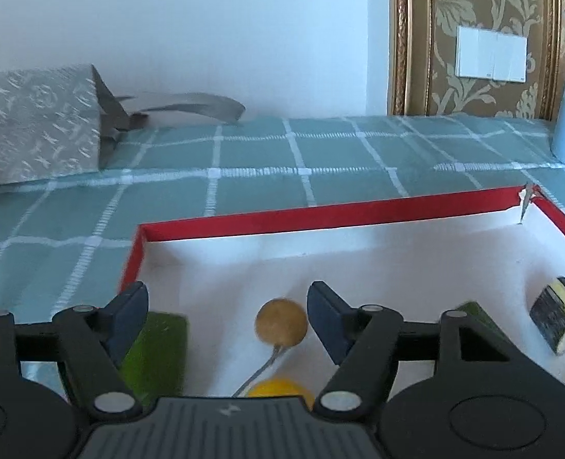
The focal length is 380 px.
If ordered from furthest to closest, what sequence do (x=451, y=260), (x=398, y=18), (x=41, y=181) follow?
(x=398, y=18) > (x=41, y=181) > (x=451, y=260)

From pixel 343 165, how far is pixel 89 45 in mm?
509

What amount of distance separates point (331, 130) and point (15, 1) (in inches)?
24.39

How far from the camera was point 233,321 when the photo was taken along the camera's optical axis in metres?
0.220

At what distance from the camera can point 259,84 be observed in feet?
2.166

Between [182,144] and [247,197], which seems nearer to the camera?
[247,197]

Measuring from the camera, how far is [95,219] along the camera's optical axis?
0.310 metres

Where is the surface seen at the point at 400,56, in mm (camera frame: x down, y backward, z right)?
(-273, -562, 200)

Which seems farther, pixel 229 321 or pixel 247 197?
pixel 247 197

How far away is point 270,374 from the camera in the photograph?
18.9 cm

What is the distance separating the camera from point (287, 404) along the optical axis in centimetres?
6.4

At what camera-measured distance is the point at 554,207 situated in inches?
10.16

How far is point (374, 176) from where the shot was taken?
38.5 cm

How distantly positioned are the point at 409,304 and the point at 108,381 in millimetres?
200

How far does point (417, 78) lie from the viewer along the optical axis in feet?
1.931

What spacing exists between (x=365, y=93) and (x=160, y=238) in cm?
56.9

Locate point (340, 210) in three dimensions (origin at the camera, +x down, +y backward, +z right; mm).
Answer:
(-13, -269, 41)

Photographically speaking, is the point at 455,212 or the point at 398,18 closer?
the point at 455,212

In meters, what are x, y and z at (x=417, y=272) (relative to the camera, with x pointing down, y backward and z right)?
(0.030, -0.254, 0.094)

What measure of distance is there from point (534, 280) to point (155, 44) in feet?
2.128

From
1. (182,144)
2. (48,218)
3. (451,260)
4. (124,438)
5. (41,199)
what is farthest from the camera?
(182,144)

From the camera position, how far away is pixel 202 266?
0.851 ft

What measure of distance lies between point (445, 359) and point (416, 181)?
12.82 inches
